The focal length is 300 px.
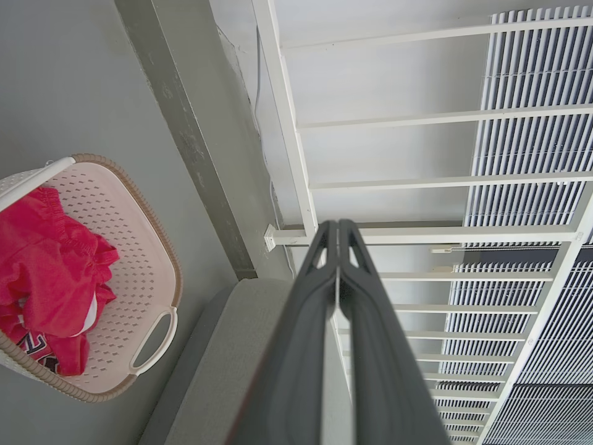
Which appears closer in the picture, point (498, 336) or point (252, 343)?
point (252, 343)

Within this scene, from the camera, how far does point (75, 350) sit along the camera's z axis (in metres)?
0.430

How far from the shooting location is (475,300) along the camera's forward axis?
3.562 feet

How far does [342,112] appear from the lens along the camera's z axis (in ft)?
2.878

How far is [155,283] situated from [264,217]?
21.34 inches

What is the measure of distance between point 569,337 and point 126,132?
160.7 cm

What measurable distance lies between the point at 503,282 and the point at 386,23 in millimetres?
922

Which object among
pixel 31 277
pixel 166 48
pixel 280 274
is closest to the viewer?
pixel 31 277

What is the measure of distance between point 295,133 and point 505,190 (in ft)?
1.984

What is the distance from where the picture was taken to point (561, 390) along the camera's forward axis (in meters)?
1.237

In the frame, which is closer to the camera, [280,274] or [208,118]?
[208,118]

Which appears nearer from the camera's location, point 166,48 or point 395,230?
point 166,48

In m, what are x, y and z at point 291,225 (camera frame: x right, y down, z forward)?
(-0.017, 0.012, 1.185)

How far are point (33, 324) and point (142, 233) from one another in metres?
0.173

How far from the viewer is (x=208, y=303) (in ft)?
2.539

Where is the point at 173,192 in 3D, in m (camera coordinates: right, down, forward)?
(-0.276, -0.068, 0.706)

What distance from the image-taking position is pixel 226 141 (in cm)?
80.1

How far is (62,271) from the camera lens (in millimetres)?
380

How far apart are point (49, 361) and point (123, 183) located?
0.249m

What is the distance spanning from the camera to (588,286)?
3.082 ft

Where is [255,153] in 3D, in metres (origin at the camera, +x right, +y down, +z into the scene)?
(-0.129, -0.220, 0.970)

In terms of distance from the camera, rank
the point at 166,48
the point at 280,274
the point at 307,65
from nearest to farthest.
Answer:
the point at 166,48
the point at 307,65
the point at 280,274

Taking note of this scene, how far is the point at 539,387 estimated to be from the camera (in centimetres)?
125.9
